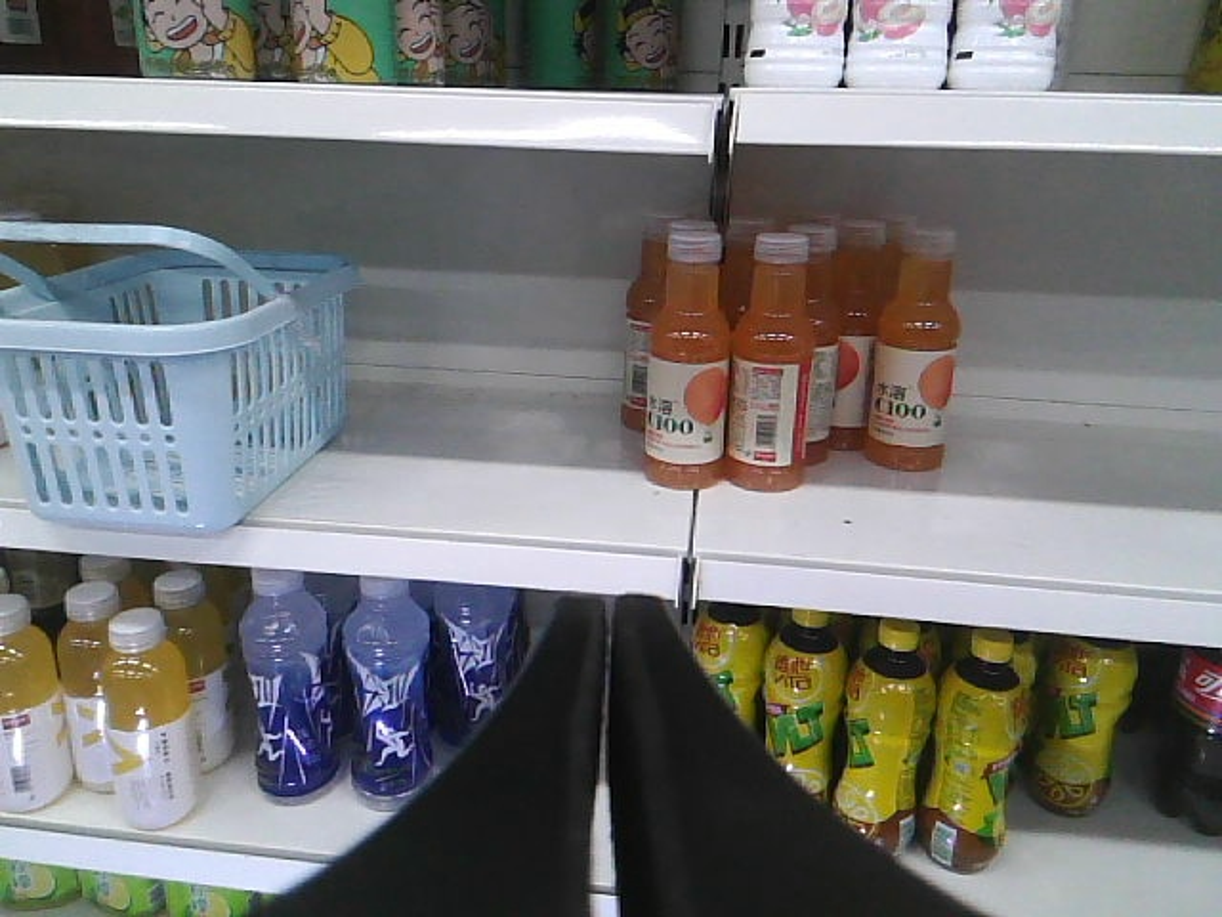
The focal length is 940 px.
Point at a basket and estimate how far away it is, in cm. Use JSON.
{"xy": [172, 381], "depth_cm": 59.6}
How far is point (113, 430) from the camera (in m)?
0.616
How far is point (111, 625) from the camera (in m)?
0.749
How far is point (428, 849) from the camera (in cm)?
6.5
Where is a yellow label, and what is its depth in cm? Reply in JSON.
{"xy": [804, 682], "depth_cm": 75.6}
